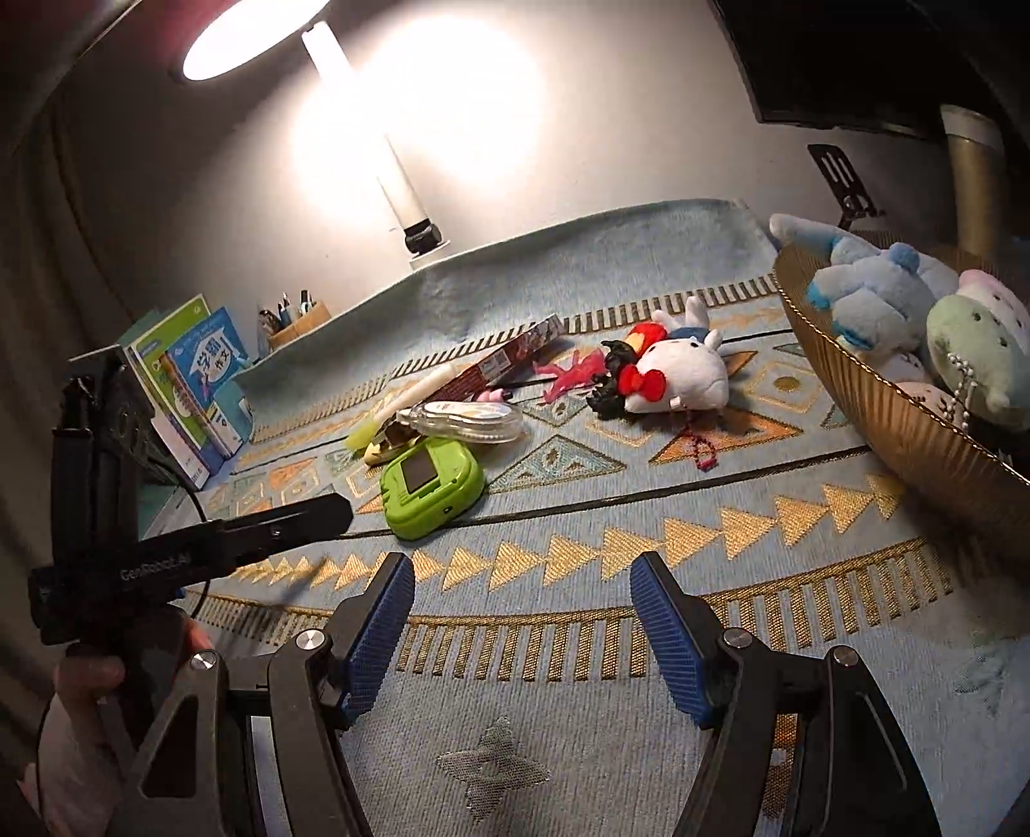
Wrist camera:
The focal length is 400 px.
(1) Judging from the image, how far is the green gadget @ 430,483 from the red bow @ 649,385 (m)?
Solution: 0.131 m
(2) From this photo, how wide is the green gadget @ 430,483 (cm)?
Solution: 6.2 cm
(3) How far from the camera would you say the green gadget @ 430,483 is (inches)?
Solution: 8.7 in
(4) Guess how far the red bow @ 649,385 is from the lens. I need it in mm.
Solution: 197 mm
